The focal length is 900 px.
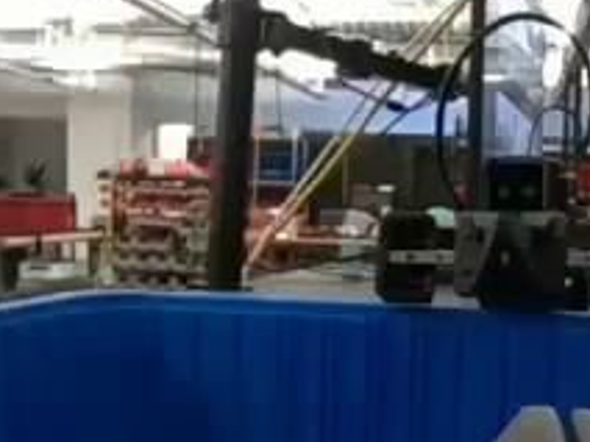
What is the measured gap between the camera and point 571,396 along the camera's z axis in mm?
389

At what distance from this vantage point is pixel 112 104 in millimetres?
5453

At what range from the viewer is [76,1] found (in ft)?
17.41

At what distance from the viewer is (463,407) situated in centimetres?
40.4

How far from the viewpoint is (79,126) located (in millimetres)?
5481
